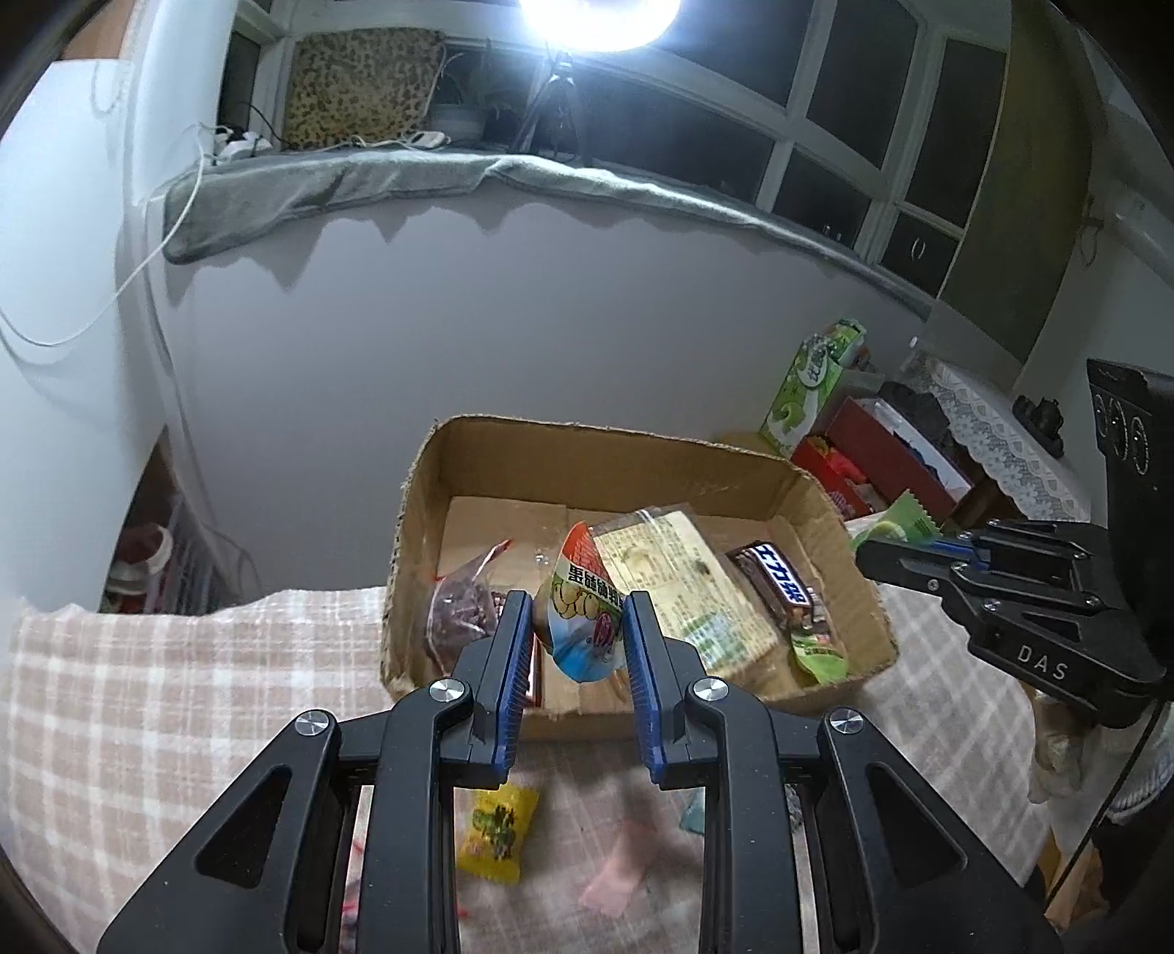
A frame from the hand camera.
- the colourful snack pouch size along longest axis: 42 mm.
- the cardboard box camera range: 269 mm.
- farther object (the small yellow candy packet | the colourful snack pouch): The small yellow candy packet.
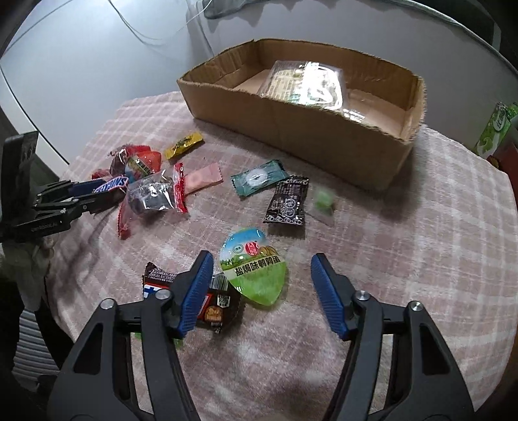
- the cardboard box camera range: 125 mm.
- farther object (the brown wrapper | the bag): The bag.
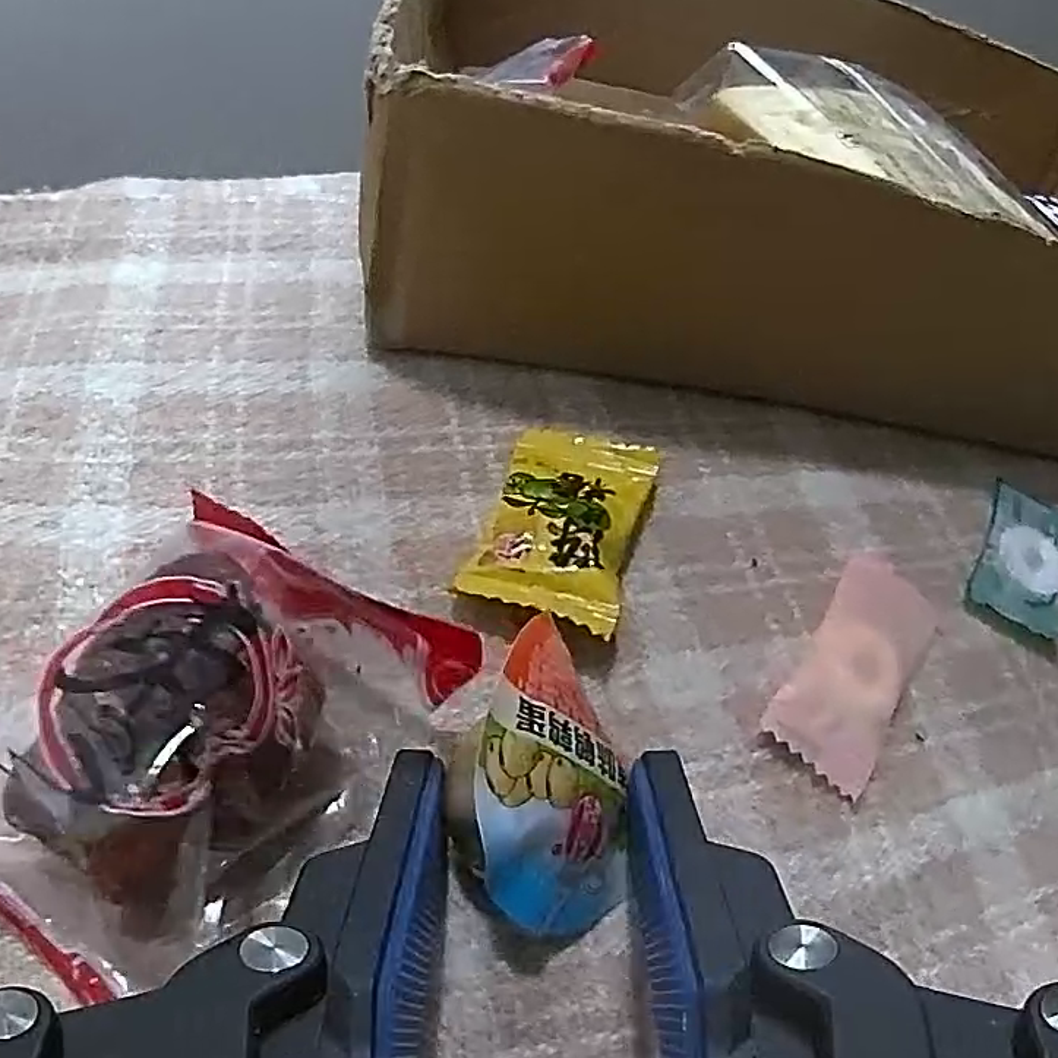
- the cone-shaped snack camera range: 107 mm.
